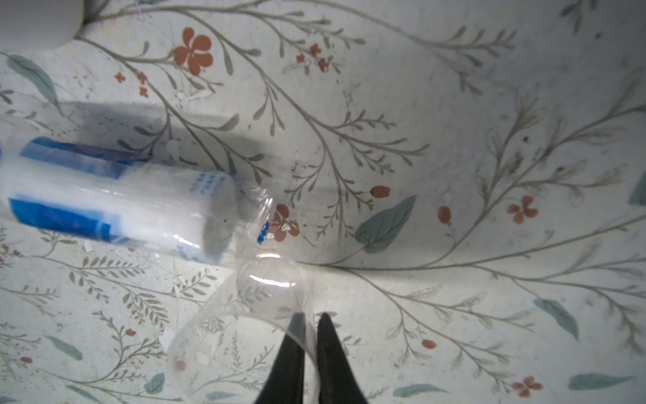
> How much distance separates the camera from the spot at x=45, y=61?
9.6 cm
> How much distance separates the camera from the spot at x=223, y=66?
9.2 cm
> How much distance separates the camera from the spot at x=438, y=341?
12.3 cm
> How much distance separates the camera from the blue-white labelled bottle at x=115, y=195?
8.0 cm
